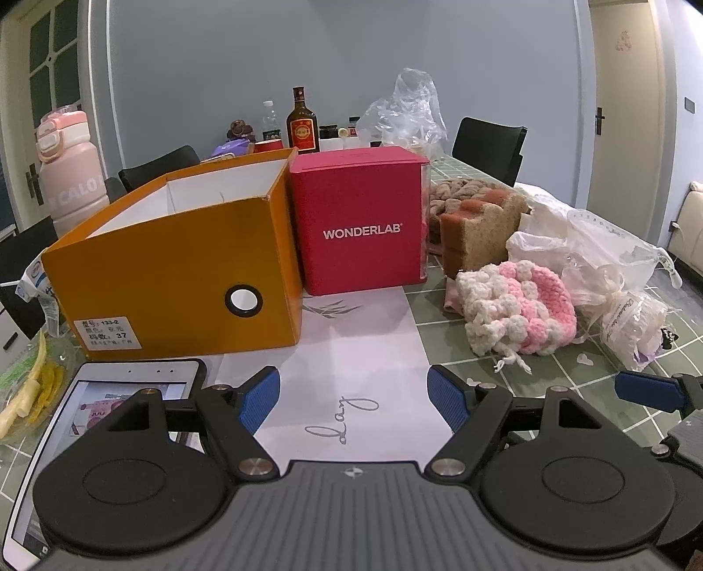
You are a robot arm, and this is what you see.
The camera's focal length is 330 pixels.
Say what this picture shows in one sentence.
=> A cluttered green-tiled table holds an orange box, a red WONDERLAB box, a tablet, a pink and white knitted item and plastic bags, with black gripper parts in the foreground.
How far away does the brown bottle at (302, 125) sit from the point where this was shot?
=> 93.3 cm.
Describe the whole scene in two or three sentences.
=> A robot gripper with black and blue parts is in front of a long green-tiled table in a room with grey walls. On the table are an open orange box, a red box, a large sheet of white paper with writing on it, a white-framed tablet, a pink bottle, a knitted item and some plastic bags. Further back are a brown bottle, more small items and black chairs, with a pale door on the right.
